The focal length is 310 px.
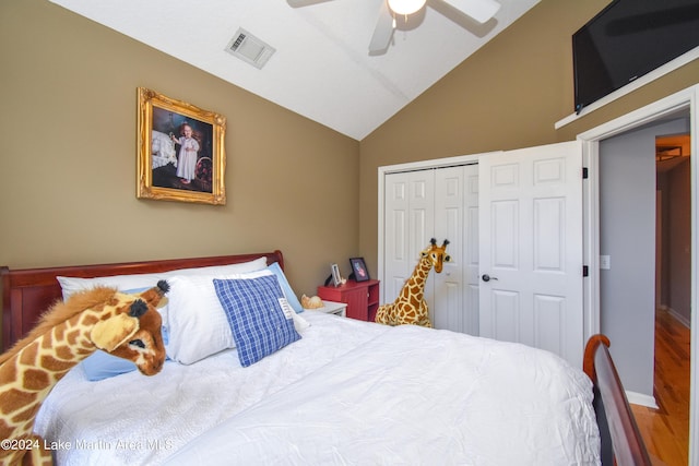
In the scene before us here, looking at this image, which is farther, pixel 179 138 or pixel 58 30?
pixel 179 138

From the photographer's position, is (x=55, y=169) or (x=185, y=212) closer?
(x=55, y=169)

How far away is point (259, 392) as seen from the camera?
1.15 meters

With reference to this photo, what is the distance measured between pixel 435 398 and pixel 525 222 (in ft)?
6.89

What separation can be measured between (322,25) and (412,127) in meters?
1.55

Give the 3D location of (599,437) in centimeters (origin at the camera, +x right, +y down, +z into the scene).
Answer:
(83, 68, 103)

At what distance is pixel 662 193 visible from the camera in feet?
17.5

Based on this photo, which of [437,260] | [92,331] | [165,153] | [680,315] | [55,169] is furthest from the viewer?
[680,315]

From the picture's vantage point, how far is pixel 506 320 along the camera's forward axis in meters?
2.73

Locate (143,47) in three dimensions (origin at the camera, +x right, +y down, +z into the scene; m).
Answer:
(-1.26, -1.14, 1.90)

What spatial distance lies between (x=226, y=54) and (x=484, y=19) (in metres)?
1.69

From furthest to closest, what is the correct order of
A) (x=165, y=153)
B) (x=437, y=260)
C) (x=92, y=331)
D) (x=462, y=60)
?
(x=462, y=60)
(x=437, y=260)
(x=165, y=153)
(x=92, y=331)

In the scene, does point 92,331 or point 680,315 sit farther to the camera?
point 680,315

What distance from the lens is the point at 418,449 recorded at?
0.81 metres

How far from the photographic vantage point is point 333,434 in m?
0.84

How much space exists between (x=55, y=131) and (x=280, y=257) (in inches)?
63.3

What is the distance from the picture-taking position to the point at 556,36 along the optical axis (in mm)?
2668

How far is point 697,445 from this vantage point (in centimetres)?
152

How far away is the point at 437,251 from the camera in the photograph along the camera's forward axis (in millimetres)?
2582

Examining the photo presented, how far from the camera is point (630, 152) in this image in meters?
2.43

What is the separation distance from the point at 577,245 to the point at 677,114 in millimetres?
1005

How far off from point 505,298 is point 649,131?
1673mm

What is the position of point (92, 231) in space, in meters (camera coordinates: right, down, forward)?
(-1.42, -0.01, 1.71)
